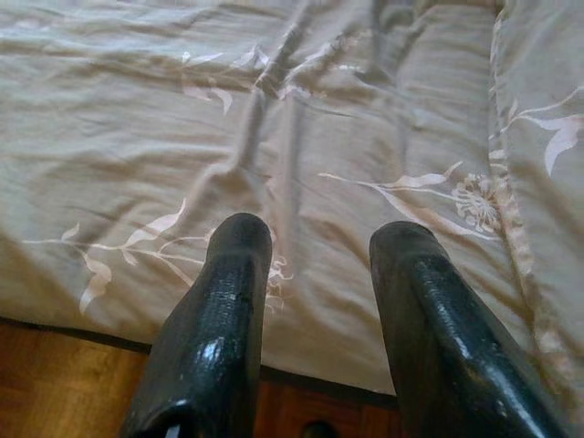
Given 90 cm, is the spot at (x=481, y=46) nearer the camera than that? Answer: Yes
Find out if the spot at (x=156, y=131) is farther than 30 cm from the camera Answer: Yes
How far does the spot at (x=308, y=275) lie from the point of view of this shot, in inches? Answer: Around 13.4 in
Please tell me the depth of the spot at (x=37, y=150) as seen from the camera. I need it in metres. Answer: Around 0.395 m
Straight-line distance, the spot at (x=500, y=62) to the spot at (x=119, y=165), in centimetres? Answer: Around 40.9 cm
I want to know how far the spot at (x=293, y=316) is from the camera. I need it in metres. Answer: Around 0.337 m
